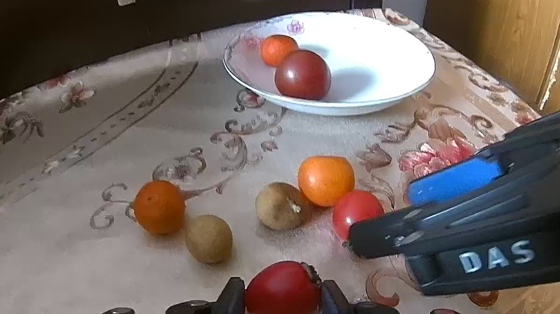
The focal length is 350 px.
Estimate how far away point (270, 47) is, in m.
0.292
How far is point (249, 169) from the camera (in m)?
0.236
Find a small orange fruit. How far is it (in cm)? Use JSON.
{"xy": [159, 207], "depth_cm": 18.8}
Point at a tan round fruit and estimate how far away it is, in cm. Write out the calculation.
Pixel: (209, 239)
Opposite edges: (206, 214), (211, 265)
Apparent span = √((211 - 206)² + (265 - 214)²) = 51 px
Actual span ≈ 2.7 cm
Distance from the camera = focal length · actual span / apparent span = 350 · 2.7 / 51 = 18.5 cm
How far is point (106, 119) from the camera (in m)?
0.281
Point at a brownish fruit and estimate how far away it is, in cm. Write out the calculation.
Pixel: (280, 206)
Opposite edges: (261, 225), (299, 190)
Apparent span = √((299 - 261)² + (225 - 190)²) = 52 px
Actual span ≈ 2.9 cm
Distance from the camera = focal length · actual span / apparent span = 350 · 2.9 / 52 = 19.5 cm
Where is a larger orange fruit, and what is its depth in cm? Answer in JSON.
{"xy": [326, 180], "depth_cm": 19.5}
